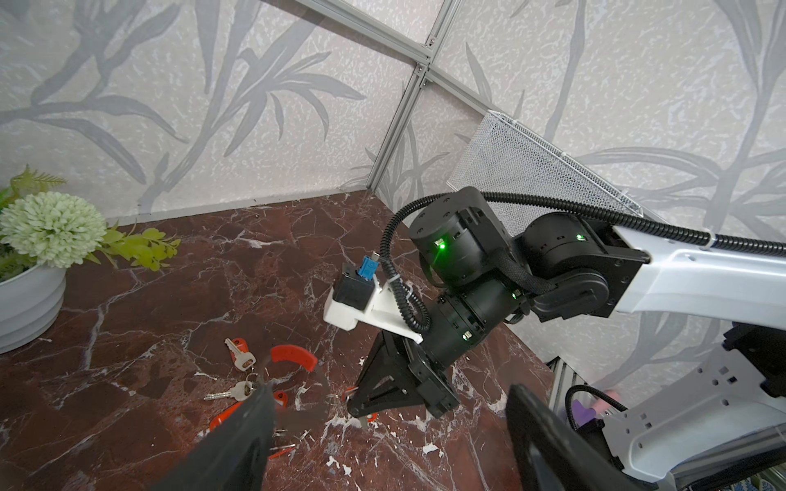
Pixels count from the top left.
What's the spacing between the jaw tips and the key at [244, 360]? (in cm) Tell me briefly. 37.3 centimeters from the fingertips.
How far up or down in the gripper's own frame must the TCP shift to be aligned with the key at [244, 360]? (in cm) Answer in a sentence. Go 22.3 centimeters down.
